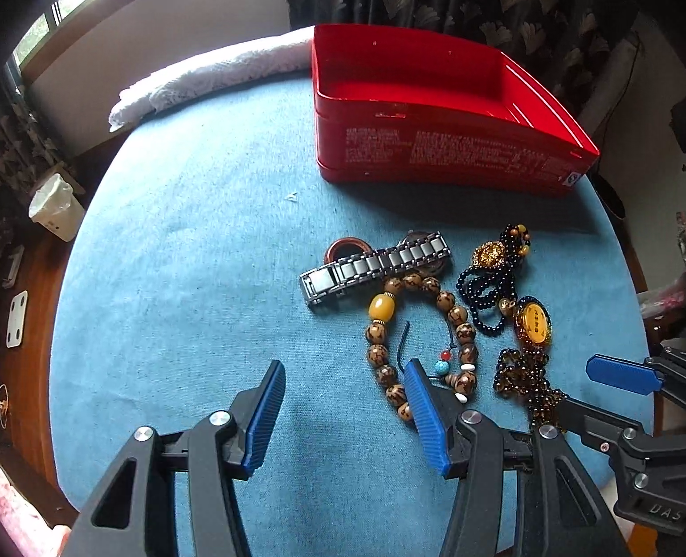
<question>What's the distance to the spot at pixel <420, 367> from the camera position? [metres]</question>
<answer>0.107 m</answer>
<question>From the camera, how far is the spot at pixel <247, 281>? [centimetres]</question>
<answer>15.5 cm</answer>
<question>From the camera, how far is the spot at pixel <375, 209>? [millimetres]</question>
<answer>179 mm</answer>
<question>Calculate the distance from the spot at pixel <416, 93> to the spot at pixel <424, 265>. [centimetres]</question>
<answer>23.3 cm</answer>
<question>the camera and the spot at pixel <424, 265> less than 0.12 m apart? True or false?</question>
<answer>false</answer>
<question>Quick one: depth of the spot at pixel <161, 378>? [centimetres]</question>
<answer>12.8 cm</answer>
